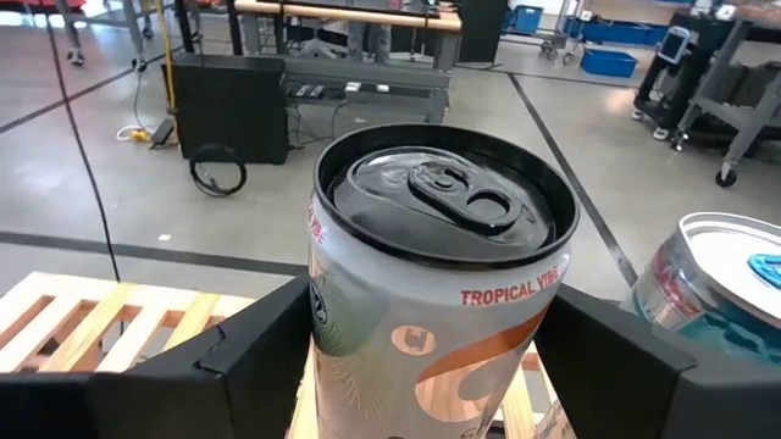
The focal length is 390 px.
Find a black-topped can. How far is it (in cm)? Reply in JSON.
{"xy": [441, 304], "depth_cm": 7.2}
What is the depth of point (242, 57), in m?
2.244
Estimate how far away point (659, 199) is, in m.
2.395
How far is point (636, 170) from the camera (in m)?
2.695
